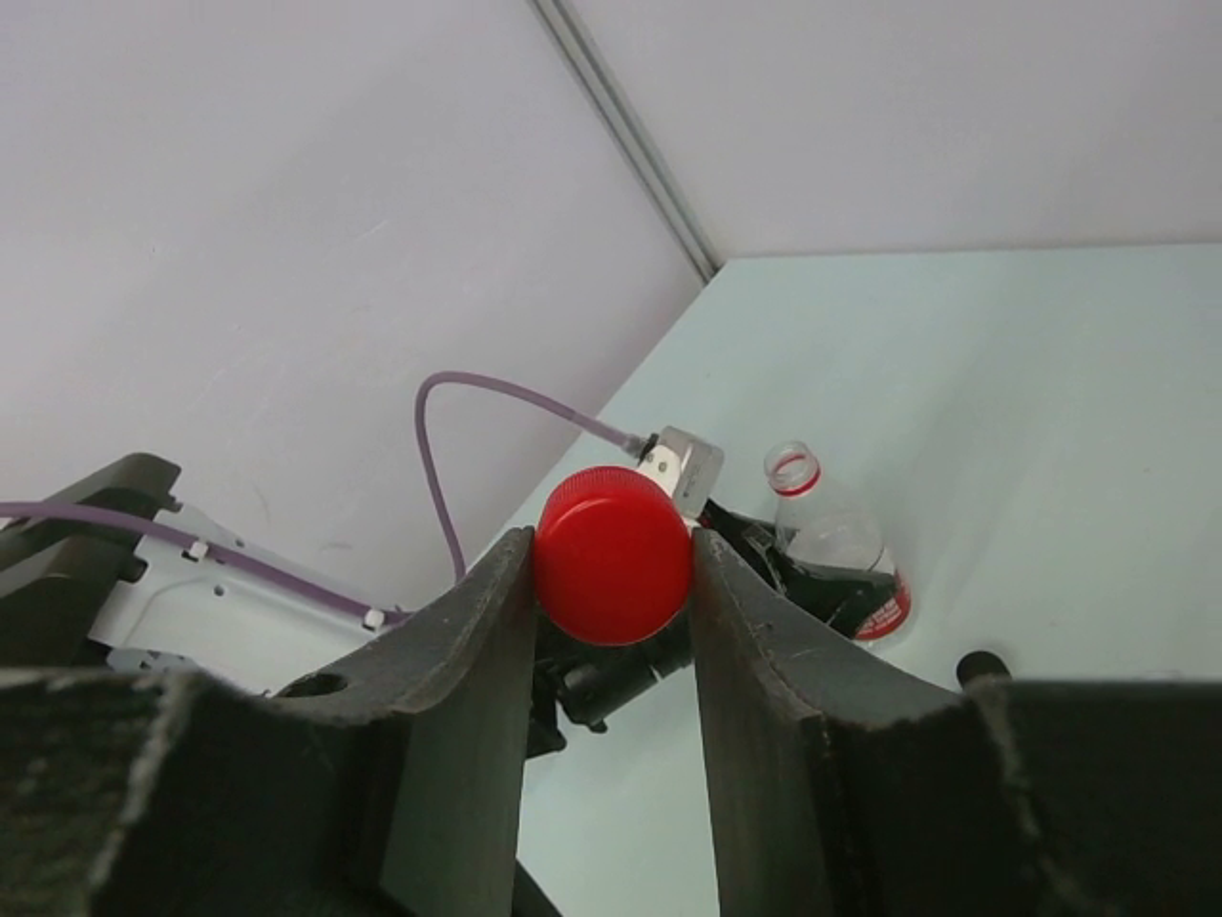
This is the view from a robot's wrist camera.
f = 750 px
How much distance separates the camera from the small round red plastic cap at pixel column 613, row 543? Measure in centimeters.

13.2 centimeters.

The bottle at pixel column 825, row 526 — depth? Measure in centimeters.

45.5 centimeters.

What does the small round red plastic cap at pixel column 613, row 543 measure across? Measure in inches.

1.1 inches.

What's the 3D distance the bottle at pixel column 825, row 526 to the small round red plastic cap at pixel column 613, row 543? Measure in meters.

0.348 meters.

